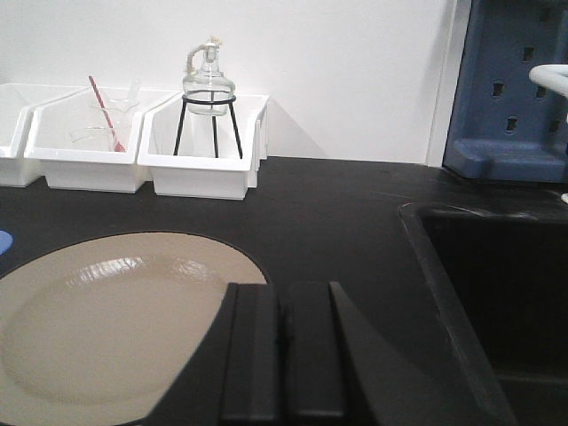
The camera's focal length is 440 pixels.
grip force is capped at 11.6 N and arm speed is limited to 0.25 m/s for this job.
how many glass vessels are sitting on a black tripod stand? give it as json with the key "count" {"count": 1}
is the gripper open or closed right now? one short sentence the gripper looks closed.
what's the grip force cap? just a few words 11.6 N
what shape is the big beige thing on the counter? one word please round
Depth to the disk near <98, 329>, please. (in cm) 34.3 cm
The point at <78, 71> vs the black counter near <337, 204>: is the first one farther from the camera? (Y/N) Y
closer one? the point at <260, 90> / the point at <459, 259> the point at <459, 259>
